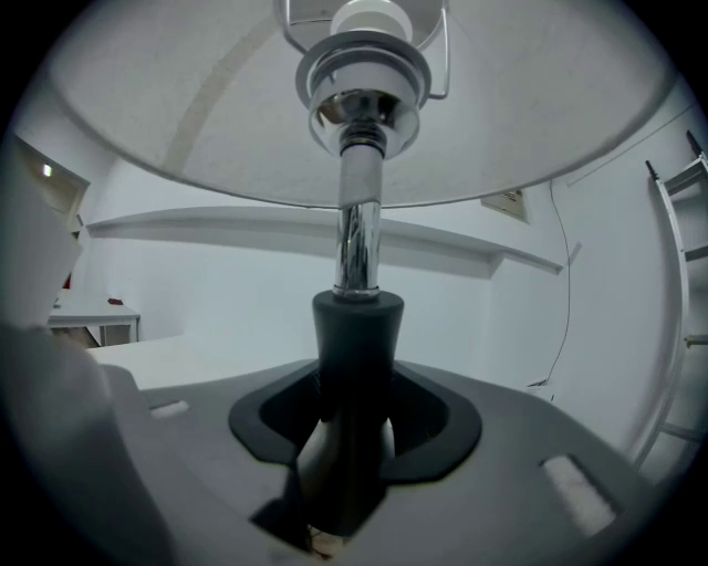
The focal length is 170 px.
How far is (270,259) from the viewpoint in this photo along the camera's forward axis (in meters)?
0.75

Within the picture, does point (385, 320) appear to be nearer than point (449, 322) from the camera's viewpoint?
Yes

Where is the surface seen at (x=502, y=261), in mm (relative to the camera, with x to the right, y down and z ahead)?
(829, -105, 773)

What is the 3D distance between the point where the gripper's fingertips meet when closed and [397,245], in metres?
0.73

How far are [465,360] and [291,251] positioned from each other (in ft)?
3.46

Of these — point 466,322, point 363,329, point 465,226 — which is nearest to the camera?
point 363,329

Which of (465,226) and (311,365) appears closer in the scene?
(311,365)

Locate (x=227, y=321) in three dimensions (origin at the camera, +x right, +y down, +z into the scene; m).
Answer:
(-0.655, 0.209, 0.706)

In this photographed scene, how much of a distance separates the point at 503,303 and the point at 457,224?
55.9cm

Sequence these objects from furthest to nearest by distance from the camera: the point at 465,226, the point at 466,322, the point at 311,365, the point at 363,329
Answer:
the point at 466,322 → the point at 465,226 → the point at 311,365 → the point at 363,329

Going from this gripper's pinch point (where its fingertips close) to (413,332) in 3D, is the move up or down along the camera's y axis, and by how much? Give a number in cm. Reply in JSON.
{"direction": "down", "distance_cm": 19.4}

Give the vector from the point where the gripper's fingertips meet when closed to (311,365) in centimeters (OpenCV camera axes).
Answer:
(-2.1, -0.2, -1.4)

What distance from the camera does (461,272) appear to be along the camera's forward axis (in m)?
0.79

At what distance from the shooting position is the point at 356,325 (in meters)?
0.07

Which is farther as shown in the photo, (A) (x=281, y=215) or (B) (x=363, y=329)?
(A) (x=281, y=215)

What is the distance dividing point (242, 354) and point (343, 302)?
2.971ft

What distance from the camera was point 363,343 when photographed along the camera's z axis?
69 mm

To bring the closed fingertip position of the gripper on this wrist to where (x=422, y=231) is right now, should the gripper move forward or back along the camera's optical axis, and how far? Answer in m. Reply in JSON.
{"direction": "forward", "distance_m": 0.591}

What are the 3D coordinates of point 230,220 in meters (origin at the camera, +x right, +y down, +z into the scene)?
(-0.696, -0.326, 0.761)

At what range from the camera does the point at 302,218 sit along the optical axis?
0.71 m

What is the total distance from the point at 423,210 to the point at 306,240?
542 mm

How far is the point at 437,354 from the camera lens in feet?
2.44

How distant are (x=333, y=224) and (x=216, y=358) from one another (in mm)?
838

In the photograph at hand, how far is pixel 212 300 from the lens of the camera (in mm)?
714

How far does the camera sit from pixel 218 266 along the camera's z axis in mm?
734

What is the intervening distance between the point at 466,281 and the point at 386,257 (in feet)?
1.49

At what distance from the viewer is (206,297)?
713 mm
